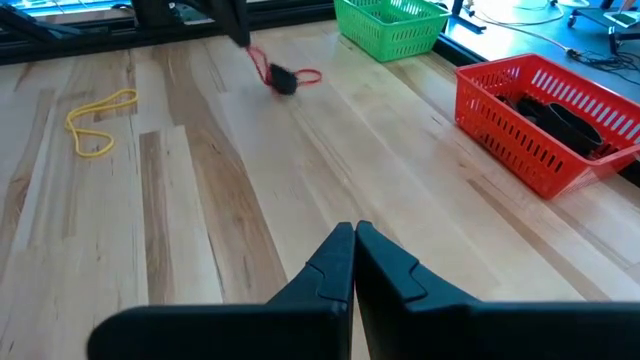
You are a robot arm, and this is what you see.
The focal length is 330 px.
Q: Camera-wise, the spot at (582, 56) or the spot at (30, 272), which is closer?
[A] the spot at (30, 272)
[B] the spot at (582, 56)
A: [A] the spot at (30, 272)
Q: Camera-wise, the spot at (537, 38) or the spot at (59, 290), which is closer?
[A] the spot at (537, 38)
[B] the spot at (59, 290)
A: [B] the spot at (59, 290)
Q: Camera-wise, the spot at (238, 245) or the spot at (208, 169), which is closer?
[A] the spot at (238, 245)
[B] the spot at (208, 169)
A: [A] the spot at (238, 245)
Q: What depth does the camera see the spot at (195, 25) at?
[A] 48 cm
[B] 74 cm
[C] 115 cm
[D] 177 cm
A: [A] 48 cm
Q: Next, the distance between the spot at (59, 290) and the spot at (208, 169).
[A] 30 cm
[B] 14 cm
[C] 20 cm
[D] 45 cm
A: [B] 14 cm
